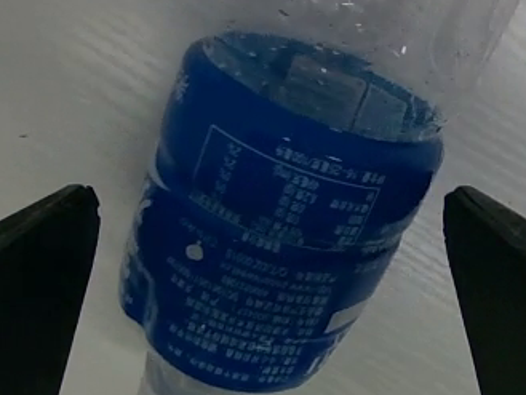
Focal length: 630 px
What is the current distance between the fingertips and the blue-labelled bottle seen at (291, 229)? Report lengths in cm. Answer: 2.7 cm
